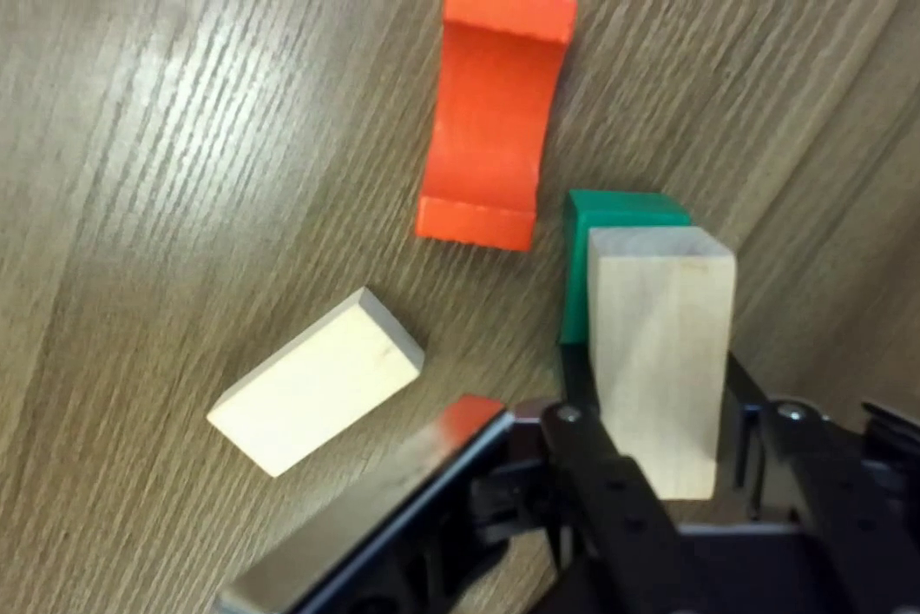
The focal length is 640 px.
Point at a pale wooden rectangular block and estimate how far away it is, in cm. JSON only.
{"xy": [663, 347], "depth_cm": 14.9}
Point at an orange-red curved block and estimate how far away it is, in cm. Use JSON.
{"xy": [489, 130], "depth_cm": 16.7}
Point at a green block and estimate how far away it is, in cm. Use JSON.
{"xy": [628, 208], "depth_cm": 17.1}
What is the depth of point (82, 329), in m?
0.193
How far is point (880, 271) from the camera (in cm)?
20.3
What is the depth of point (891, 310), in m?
0.208
